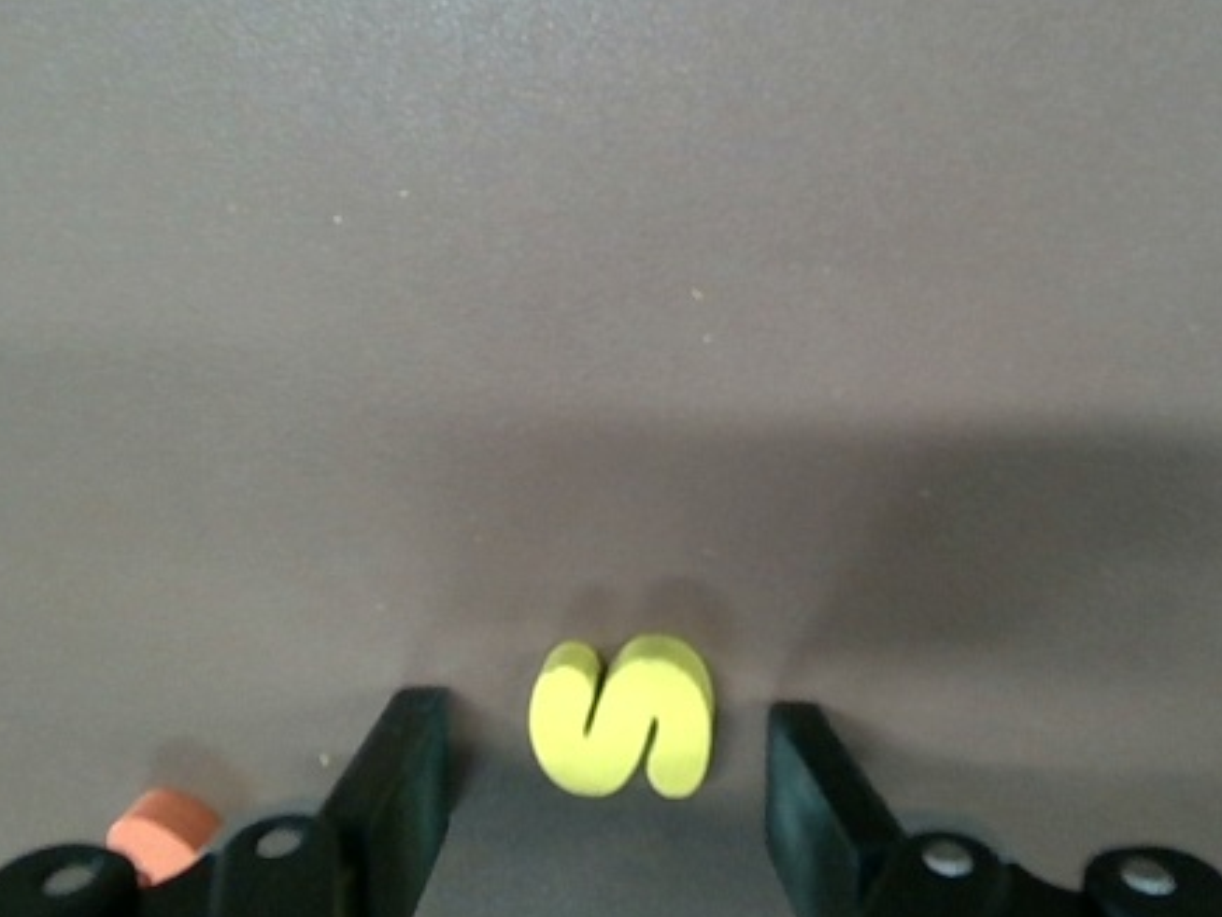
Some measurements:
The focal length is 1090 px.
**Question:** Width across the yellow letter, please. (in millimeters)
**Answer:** approx. 24 mm

